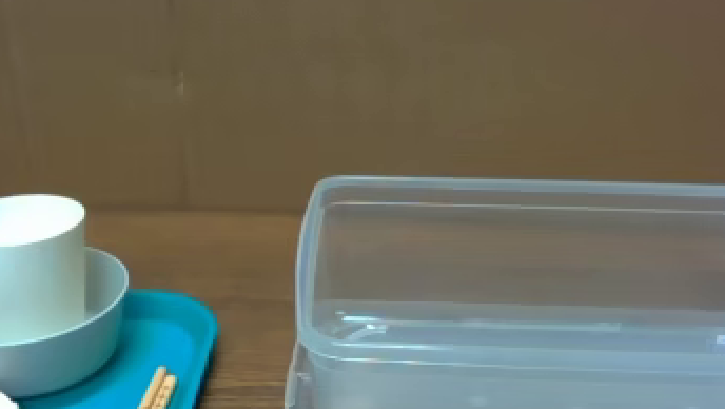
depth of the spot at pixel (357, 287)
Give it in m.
0.462 m.
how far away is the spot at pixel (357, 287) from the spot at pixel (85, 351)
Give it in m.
0.180 m.
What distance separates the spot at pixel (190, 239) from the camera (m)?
0.580 m.
